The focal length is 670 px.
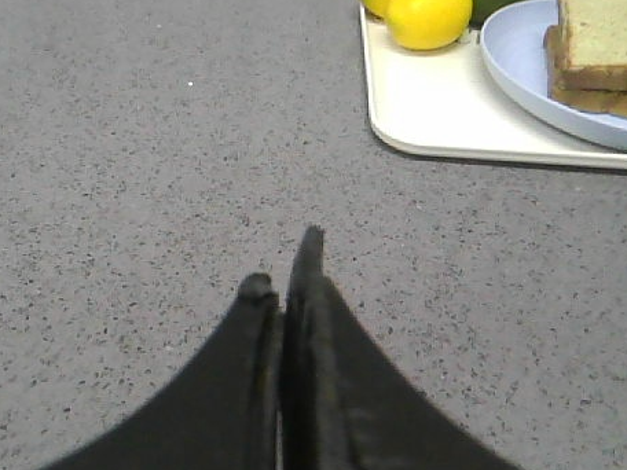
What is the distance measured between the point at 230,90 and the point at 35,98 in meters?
0.139

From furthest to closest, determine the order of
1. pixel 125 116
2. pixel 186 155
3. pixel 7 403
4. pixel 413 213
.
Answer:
pixel 125 116 → pixel 186 155 → pixel 413 213 → pixel 7 403

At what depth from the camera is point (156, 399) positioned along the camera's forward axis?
0.079 m

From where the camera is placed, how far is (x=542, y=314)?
35.0 cm

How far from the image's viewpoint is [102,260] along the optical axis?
35.5cm

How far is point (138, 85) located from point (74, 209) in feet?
0.479

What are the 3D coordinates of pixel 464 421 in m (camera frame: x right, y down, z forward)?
(0.064, 0.079, 0.299)

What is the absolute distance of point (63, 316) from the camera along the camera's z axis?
1.067ft

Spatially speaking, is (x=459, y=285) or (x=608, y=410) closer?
(x=608, y=410)

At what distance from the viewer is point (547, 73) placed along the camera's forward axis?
1.679 feet

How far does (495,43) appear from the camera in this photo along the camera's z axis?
0.548 meters

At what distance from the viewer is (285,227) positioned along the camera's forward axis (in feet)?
1.265

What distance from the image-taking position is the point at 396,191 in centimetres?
41.8

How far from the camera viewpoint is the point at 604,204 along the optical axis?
42.6 cm

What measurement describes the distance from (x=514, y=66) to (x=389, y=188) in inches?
8.56

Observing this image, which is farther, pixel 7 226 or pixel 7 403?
pixel 7 226

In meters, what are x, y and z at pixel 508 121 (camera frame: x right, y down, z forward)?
(0.141, -0.083, 0.489)

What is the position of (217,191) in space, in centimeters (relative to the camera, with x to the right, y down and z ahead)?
(-5.8, -2.6, 40.6)

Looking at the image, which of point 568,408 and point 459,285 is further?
point 459,285

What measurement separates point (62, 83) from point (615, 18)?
1.362 ft

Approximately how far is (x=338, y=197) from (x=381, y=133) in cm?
6.5

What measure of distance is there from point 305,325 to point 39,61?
48.2 cm

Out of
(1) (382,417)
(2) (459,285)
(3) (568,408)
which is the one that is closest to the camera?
(1) (382,417)
